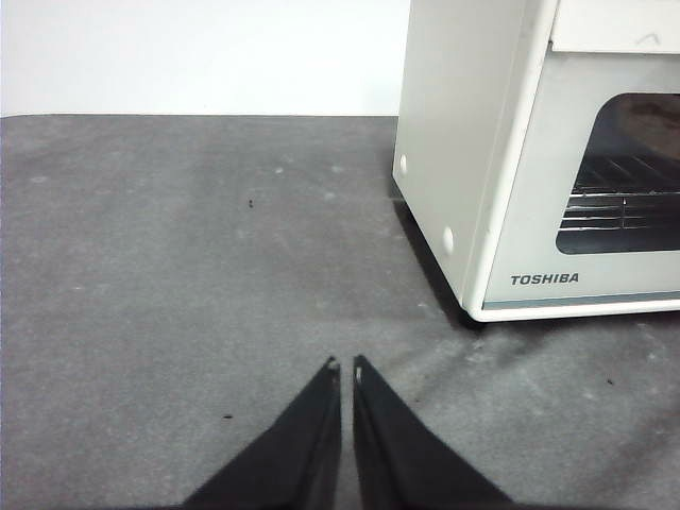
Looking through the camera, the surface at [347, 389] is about 0.268 meters away.
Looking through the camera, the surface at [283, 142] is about 0.588 meters away.
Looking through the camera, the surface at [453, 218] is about 0.298 meters away.
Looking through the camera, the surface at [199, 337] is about 0.298 meters away.
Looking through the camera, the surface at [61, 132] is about 0.586 meters away.
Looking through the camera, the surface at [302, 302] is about 0.332 meters away.
